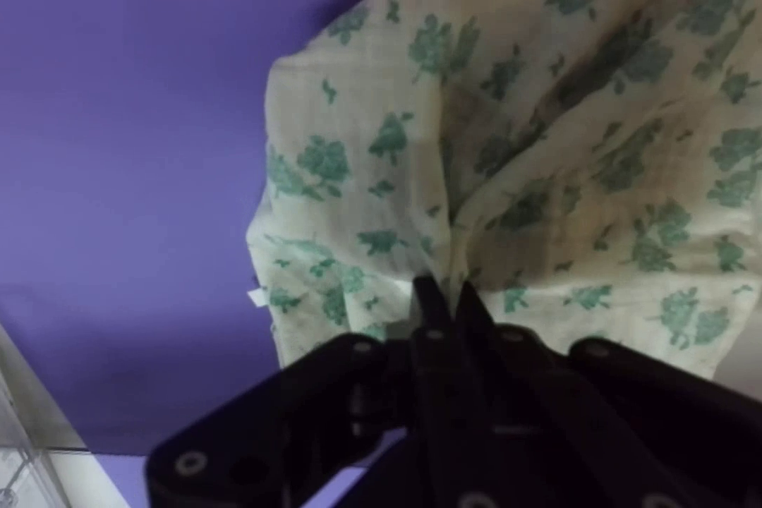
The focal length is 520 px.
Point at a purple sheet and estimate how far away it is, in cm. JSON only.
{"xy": [80, 103], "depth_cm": 17.5}
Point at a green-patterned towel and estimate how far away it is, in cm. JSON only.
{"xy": [522, 143], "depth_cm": 15.0}
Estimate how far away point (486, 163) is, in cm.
15.2
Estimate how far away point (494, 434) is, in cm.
8.6
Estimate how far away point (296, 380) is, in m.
0.11
